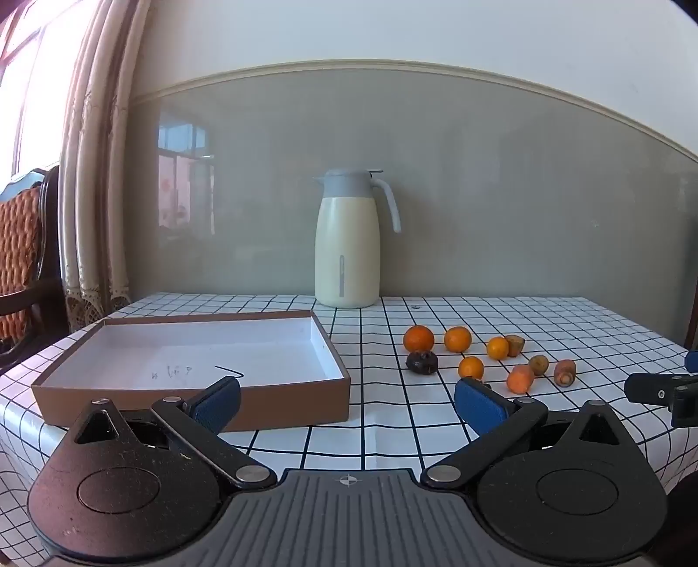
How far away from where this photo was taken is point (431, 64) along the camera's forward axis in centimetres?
62.6

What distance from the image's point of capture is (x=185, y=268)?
0.761 metres

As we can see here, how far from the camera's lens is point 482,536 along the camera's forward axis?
0.136 ft

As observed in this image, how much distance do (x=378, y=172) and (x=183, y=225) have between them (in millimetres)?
494

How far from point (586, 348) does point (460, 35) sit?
0.794 m

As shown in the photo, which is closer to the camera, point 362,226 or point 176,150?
point 362,226

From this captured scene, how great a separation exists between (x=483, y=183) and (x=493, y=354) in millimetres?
468

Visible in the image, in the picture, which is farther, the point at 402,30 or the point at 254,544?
the point at 402,30

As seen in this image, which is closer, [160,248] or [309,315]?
[309,315]

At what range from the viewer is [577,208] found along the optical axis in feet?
2.281

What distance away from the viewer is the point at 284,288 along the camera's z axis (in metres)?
0.766

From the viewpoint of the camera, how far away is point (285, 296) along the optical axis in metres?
0.733

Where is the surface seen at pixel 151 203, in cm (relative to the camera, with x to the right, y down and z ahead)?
(-52.3, -25.9, 72.3)

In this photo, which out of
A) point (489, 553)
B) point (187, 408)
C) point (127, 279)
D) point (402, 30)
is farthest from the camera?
point (127, 279)

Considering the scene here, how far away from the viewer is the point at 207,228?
2.421 ft

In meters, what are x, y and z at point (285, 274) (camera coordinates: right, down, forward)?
(-0.152, -0.064, 0.759)

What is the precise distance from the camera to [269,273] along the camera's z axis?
75.9cm

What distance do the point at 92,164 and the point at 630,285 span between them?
1558 mm

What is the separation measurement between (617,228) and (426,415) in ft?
2.874

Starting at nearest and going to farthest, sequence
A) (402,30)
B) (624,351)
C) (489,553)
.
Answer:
(489,553)
(624,351)
(402,30)

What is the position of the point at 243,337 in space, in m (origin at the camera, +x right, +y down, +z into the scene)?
(-0.155, 0.052, 0.459)

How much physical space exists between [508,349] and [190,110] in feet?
2.888

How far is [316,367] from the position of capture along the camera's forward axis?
0.401 metres
